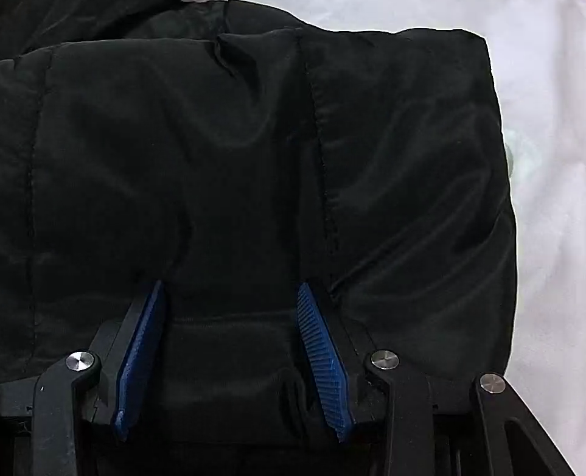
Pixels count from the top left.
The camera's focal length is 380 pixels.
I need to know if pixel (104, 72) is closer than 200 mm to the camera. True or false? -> true
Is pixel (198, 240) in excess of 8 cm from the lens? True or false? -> true
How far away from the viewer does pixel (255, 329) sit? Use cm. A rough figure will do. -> approx. 11 cm
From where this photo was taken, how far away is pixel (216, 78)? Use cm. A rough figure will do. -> approx. 12 cm
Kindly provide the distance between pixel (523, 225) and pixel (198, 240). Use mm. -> approx. 148 mm
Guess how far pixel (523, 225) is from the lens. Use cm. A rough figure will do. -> approx. 16 cm
